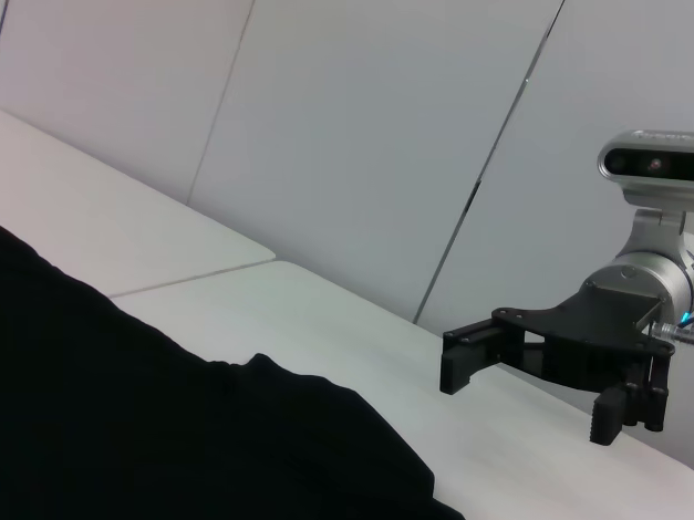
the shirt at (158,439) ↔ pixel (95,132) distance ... 0.747 m
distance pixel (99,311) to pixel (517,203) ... 0.538 m
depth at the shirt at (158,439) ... 0.420 m
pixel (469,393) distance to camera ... 0.738 m
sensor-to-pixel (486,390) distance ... 0.768 m
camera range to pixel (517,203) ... 0.869 m
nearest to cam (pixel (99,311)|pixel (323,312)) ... pixel (99,311)
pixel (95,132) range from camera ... 1.044 m
